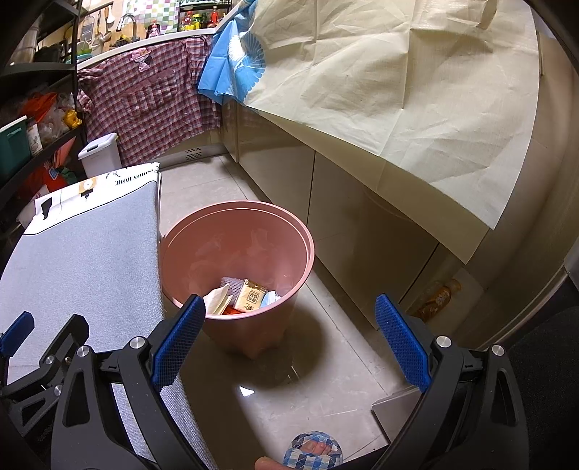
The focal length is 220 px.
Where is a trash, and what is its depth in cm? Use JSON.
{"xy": [242, 295], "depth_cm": 46.0}
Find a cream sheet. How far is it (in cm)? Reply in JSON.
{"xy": [416, 94], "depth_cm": 15.2}
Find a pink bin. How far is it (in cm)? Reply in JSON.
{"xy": [293, 231], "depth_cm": 39.0}
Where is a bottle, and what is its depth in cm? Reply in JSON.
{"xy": [438, 298], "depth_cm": 50.4}
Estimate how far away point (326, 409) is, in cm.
36.0
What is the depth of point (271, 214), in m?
0.415
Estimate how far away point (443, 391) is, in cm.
4.1
